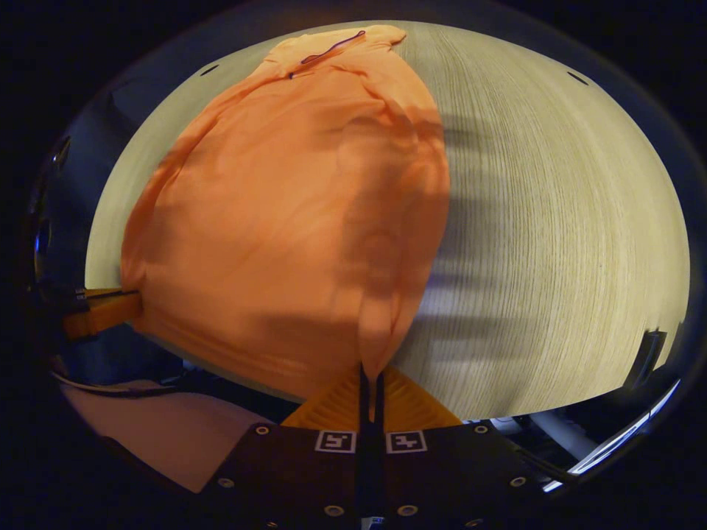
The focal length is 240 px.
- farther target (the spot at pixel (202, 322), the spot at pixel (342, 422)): the spot at pixel (202, 322)
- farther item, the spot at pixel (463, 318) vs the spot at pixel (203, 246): the spot at pixel (203, 246)
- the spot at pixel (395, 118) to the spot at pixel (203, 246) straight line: 17 centimetres
